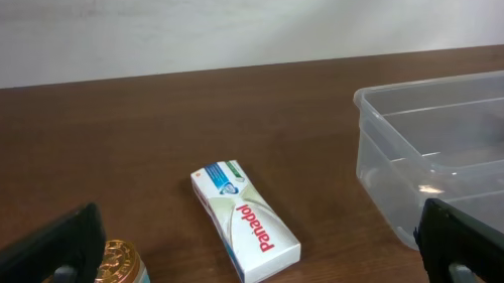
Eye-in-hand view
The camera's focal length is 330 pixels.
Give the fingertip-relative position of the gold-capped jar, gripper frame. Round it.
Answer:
The hand-frame displacement from the fingertips to the gold-capped jar is 9 centimeters to the left, 12 centimeters down and 7 centimeters forward.
